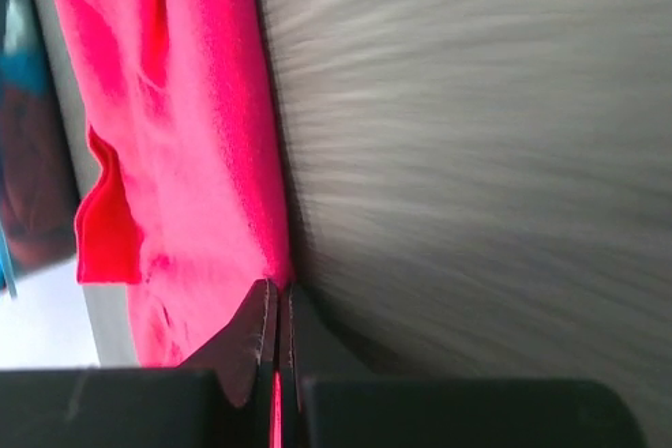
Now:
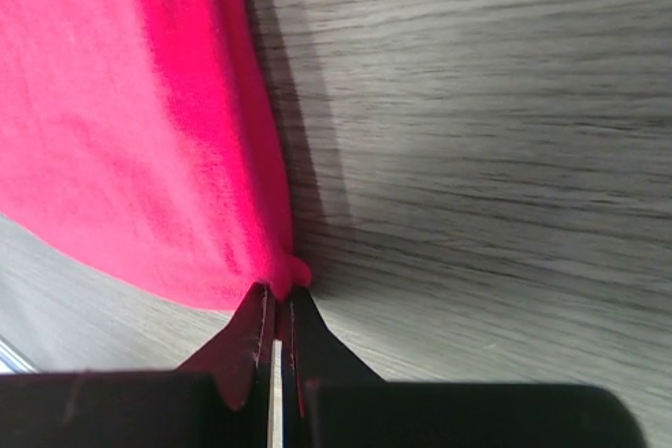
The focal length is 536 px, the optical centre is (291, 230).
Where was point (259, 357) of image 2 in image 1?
on the gripper
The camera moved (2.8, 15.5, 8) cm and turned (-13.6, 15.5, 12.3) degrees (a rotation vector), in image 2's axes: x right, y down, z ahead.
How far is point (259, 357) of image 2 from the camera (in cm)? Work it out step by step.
In image 1: it moves with the camera, so can't triangulate
Estimated depth ~ 9.0 cm
